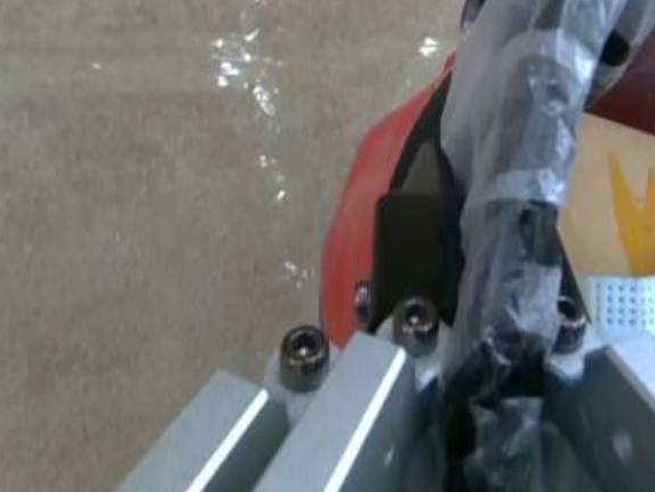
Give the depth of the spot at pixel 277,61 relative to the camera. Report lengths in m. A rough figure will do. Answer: The spot at pixel 277,61 sits about 0.50 m away.
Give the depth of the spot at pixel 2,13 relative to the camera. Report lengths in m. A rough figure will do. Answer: The spot at pixel 2,13 sits about 0.44 m away.
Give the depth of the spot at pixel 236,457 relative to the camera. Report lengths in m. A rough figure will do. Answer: The spot at pixel 236,457 sits about 0.08 m away.
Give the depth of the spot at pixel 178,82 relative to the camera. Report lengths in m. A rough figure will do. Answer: The spot at pixel 178,82 sits about 0.46 m away.
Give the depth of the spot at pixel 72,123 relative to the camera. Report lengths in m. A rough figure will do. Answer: The spot at pixel 72,123 sits about 0.43 m away.
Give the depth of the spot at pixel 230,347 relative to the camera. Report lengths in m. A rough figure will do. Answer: The spot at pixel 230,347 sits about 0.43 m away.
